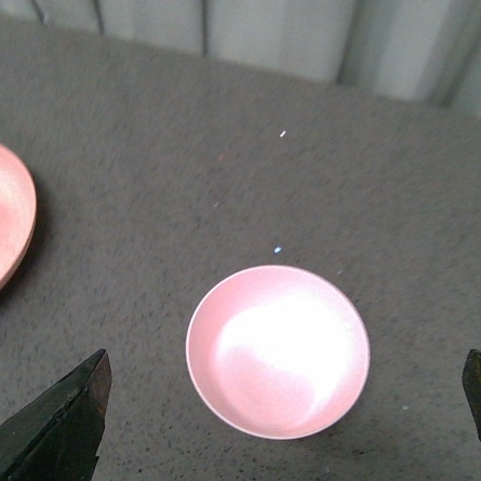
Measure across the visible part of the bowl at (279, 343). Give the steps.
True size ≈ 12.2 cm
Edge pixels: (186, 352), (369, 352)
Apparent size = 369 - 186 = 183 px
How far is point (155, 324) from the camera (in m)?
0.337
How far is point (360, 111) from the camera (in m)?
0.488
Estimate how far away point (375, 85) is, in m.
0.529
